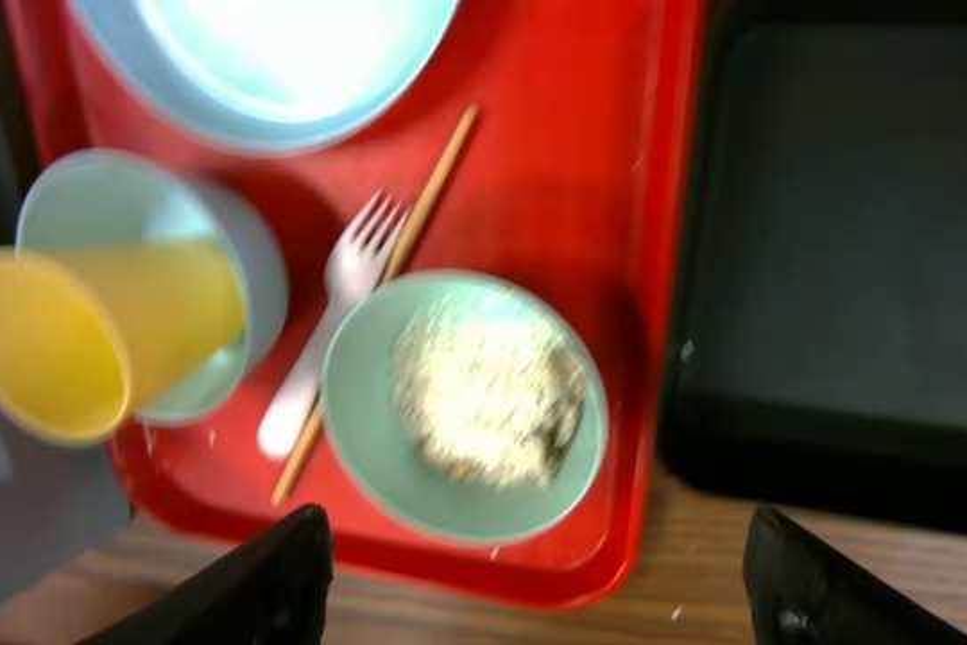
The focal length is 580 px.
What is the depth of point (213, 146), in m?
0.270
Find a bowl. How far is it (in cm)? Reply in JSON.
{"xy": [468, 513], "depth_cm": 26.8}
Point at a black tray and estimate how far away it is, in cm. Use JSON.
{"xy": [890, 364], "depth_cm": 23.6}
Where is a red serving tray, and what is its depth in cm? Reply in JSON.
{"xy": [575, 68], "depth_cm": 22.7}
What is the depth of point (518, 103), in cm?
23.5
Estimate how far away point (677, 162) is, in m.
0.217
